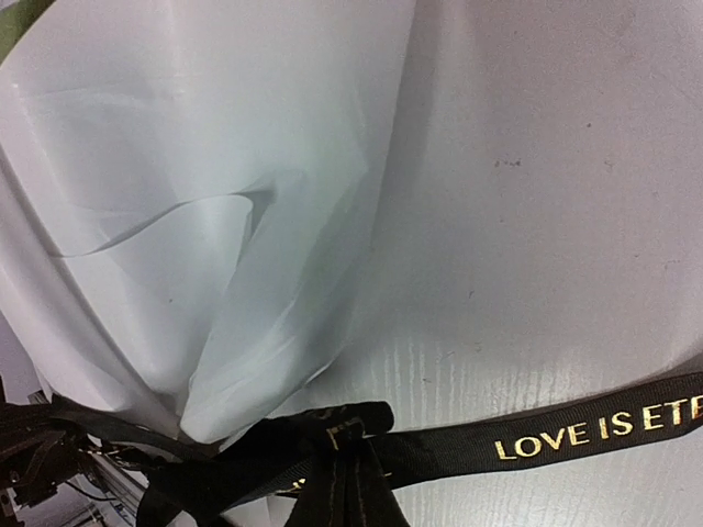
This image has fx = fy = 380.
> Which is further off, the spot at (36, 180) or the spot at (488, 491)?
Probably the spot at (488, 491).
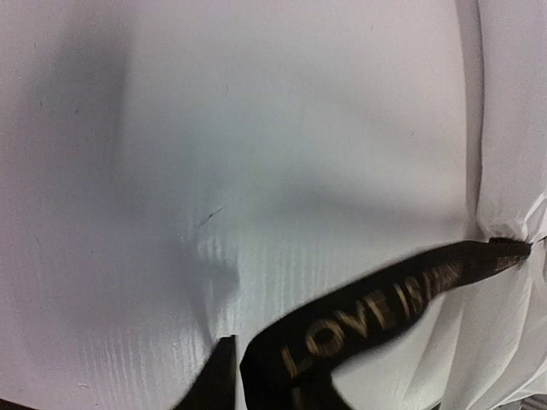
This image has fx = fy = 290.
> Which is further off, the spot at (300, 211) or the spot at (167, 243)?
Probably the spot at (300, 211).
